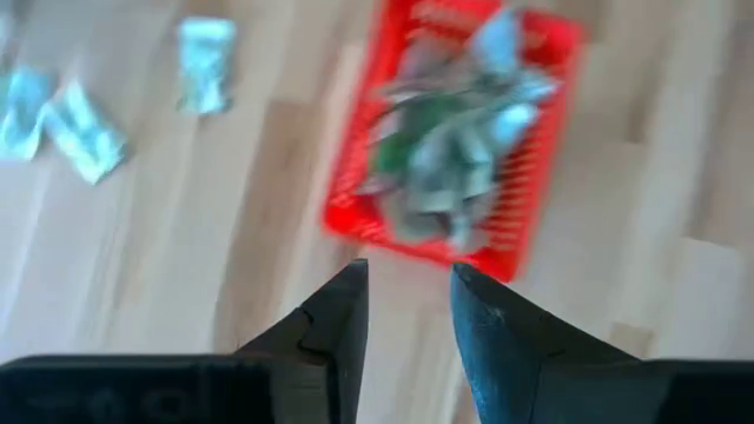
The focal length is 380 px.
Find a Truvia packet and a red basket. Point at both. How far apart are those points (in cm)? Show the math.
Truvia packet: at (205, 33), depth ≈ 26.8 cm
Red basket: at (449, 18), depth ≈ 24.5 cm
Gap in the image plane ≈ 16.8 cm
Depth gap = 26.8 − 24.5 = 2.3 cm
Distance = √(gap in the image plane² + depth gap²) = √(16.8² + 2.3²) = 17.0 cm
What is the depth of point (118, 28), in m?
0.27
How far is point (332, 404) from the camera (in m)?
0.06
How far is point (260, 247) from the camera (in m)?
0.27
